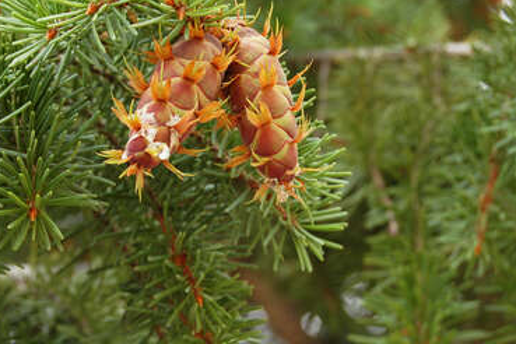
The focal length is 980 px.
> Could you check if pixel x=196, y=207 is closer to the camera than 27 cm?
No
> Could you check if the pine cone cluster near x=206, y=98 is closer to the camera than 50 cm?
Yes
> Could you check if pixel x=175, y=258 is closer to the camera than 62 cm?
Yes
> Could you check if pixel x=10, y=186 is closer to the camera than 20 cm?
No
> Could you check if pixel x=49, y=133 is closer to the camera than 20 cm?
No
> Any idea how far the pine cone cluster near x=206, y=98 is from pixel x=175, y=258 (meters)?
I get 0.087 m.
